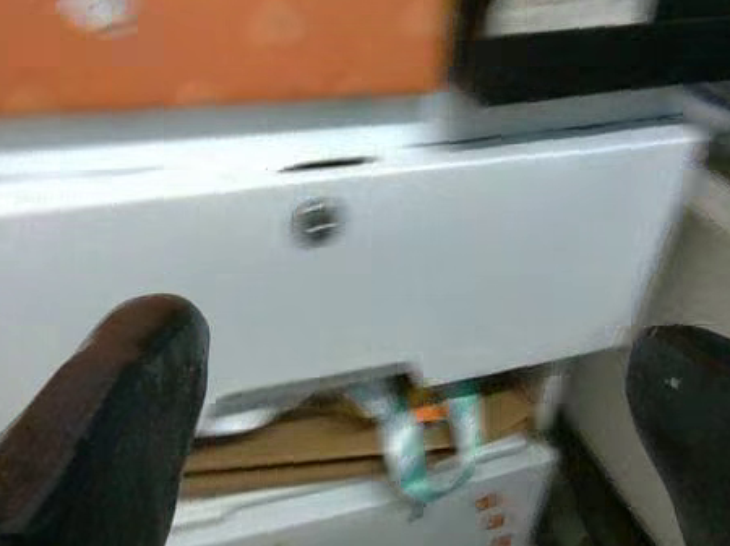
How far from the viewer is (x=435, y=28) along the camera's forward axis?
27.0 cm

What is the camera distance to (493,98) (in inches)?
10.88

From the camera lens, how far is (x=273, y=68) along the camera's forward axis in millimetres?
265

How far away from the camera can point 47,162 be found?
0.271 metres

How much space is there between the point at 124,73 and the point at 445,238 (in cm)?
15.9

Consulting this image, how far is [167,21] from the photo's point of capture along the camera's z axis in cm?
24.4

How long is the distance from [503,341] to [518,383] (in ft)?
0.343

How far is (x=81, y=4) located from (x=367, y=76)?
10.8 centimetres

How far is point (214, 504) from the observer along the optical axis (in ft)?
1.478

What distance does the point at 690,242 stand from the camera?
0.363 meters

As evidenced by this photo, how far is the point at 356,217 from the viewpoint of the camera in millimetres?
302

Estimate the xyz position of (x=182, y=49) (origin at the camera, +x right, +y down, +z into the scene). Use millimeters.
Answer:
(-67, -83, 251)

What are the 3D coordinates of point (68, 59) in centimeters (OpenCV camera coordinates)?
(-10.6, -7.7, 24.3)

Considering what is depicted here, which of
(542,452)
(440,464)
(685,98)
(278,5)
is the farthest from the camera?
(542,452)

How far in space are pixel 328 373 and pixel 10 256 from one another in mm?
164

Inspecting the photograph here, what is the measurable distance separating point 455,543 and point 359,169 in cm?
39.2

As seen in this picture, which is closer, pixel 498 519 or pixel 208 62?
pixel 208 62

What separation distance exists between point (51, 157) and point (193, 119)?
59mm

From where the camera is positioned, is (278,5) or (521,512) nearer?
(278,5)

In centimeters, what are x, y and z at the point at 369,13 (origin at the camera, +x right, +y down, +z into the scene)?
(0.2, -10.0, 26.1)

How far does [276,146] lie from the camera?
0.291 metres

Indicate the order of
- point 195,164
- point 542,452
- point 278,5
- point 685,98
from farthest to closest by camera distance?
point 542,452
point 685,98
point 195,164
point 278,5

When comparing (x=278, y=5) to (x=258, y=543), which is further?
(x=258, y=543)
